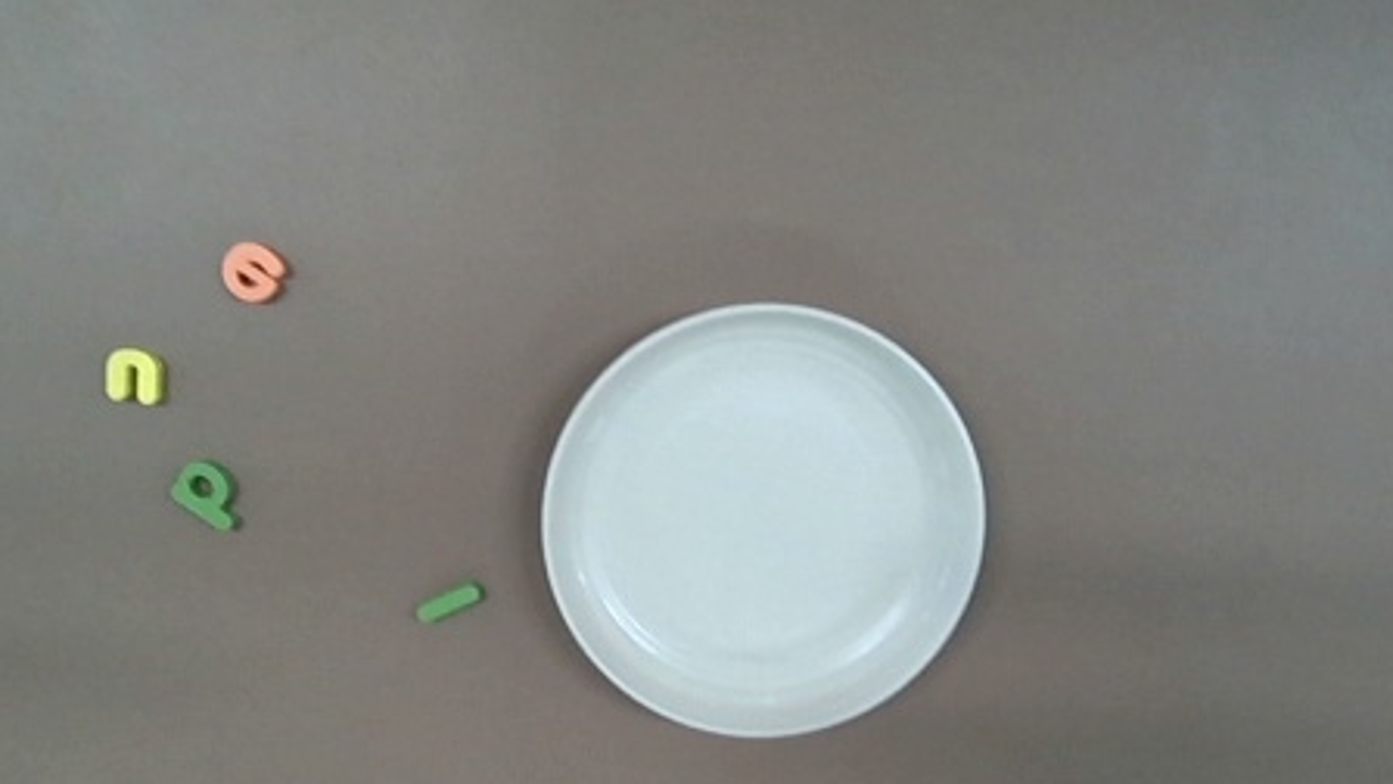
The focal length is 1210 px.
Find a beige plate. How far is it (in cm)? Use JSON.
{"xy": [760, 514], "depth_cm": 55.9}
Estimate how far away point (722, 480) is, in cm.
55.5
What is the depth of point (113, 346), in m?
0.554
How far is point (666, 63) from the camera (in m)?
0.521
